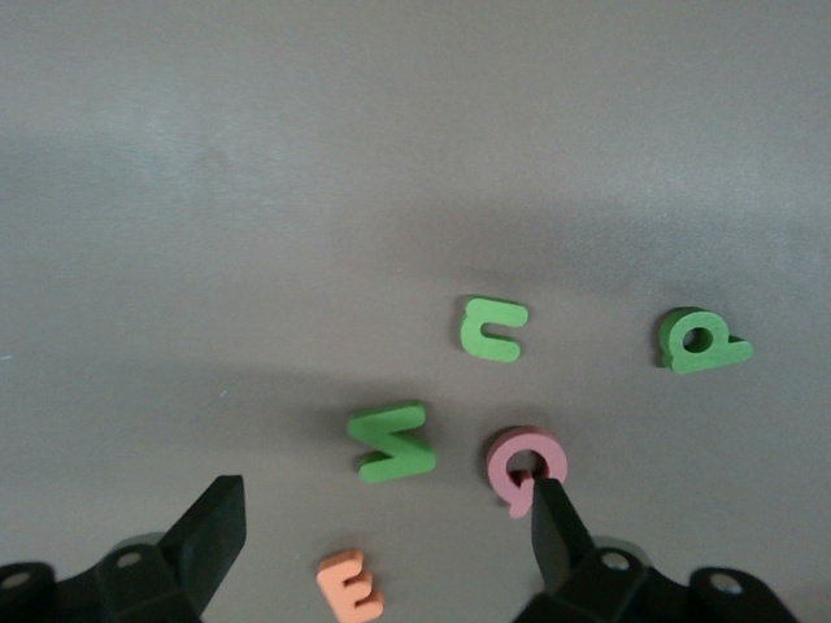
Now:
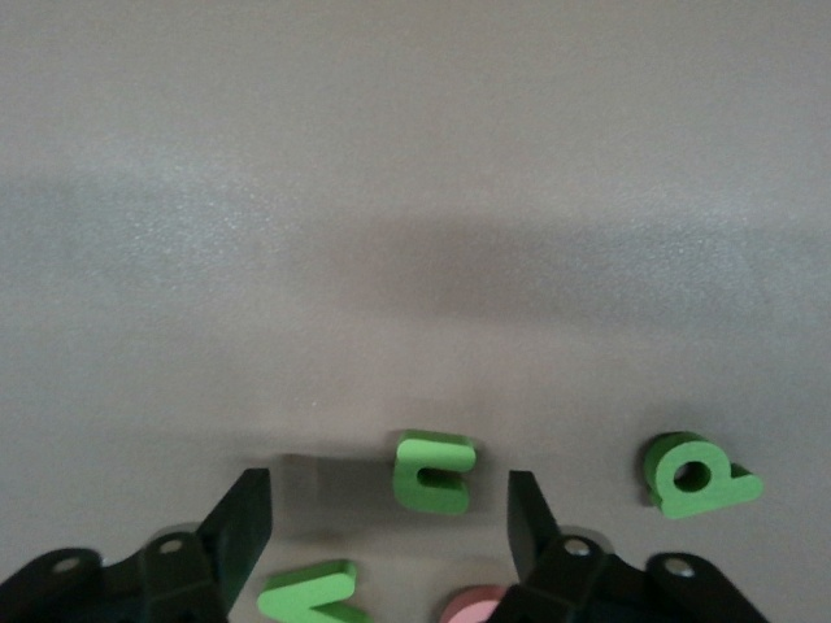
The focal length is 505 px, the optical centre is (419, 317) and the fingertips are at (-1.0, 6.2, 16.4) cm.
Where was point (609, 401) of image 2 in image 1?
[635, 279]
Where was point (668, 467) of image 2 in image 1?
[678, 332]
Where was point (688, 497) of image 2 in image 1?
[693, 356]
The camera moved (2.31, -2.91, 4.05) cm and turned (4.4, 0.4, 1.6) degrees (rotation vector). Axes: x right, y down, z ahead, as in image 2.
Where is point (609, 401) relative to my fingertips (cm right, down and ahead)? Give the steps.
Same point in image 1: (635, 279)
Lens distortion: small
Without the rotation = (635, 279) rotated by (-4.4, -0.4, -1.6) degrees = (630, 312)
Disparity in y = 312 - 401 = -89 px
Pixels from centre = 312 - 317 = -5 px
Depth = (focal length * move down - pixels from centre * move ahead) / disparity = (505 * (-2.91) - (-5) * 4.05) / (-89) = (-1469.55 - (-20.25)) / (-89) = -1449.3 / (-89) = 16.3 cm
Right of the camera = (x - centre x) * depth / focal length = (609 - 419) * 16.3 / 505 = 6.1 cm
Down from the camera = (y - centre y) * depth / focal length = (401 - 317) * 16.3 / 505 = 2.7 cm
From the fingertips = (right, down, depth) - fingertips = (6.1, 2.7, 16.3) - (-1.0, 6.2, 16.4) = (7.1, -3.5, -0.1) cm
Between the fingers? no
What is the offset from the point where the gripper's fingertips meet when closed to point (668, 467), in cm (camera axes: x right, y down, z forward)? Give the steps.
Same point in image 1: (678, 332)
Lens distortion: small
Without the rotation = (678, 332) rotated by (-4.4, -0.4, -1.6) degrees = (676, 364)
Disparity in y = 364 - 467 = -103 px
Pixels from centre = 364 - 317 = 47 px
Depth = (focal length * move down - pixels from centre * move ahead) / disparity = (505 * (-2.91) - 47 * 4.05) / (-103) = (-1469.55 - 190.35) / (-103) = -1659.9 / (-103) = 16.1 cm
Right of the camera = (x - centre x) * depth / focal length = (668 - 419) * 16.1 / 505 = 7.9 cm
Down from the camera = (y - centre y) * depth / focal length = (467 - 317) * 16.1 / 505 = 4.8 cm
From the fingertips = (right, down, depth) - fingertips = (7.9, 4.8, 16.1) - (-1.0, 6.2, 16.4) = (8.9, -1.4, -0.3) cm
Between the fingers? no
